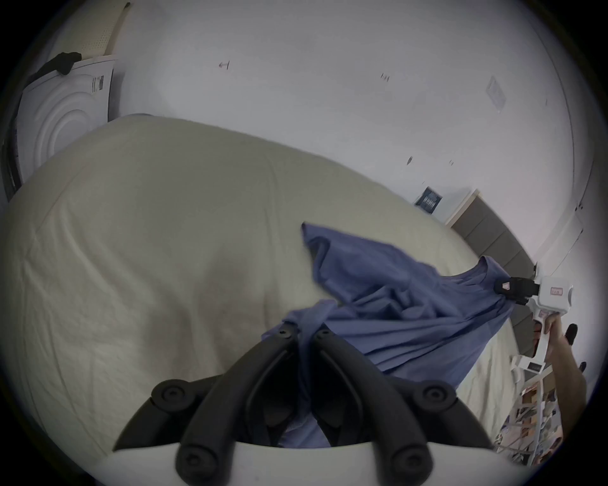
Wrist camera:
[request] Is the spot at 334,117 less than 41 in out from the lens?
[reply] Yep.
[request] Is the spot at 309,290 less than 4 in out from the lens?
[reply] Nope.
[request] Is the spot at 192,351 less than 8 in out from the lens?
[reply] Yep.
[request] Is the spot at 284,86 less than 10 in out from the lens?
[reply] Nope.
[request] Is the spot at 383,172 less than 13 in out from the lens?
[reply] Nope.
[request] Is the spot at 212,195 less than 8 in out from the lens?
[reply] Nope.
